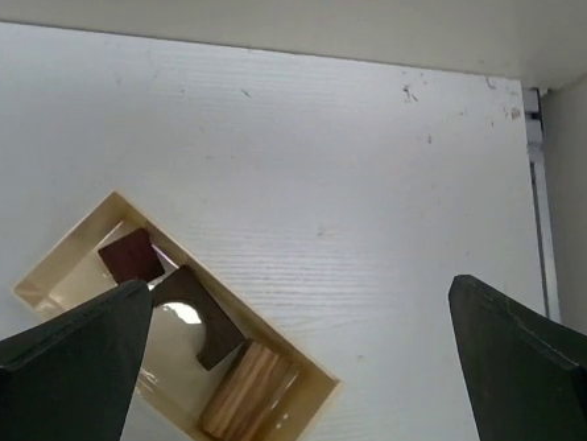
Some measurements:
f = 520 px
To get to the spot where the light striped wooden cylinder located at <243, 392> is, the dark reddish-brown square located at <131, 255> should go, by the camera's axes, 6.9 centimeters right, 8.3 centimeters down and 0.4 centimeters back.
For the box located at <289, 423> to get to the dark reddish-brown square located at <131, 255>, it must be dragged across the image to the left.
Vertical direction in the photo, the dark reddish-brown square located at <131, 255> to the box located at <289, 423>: down.
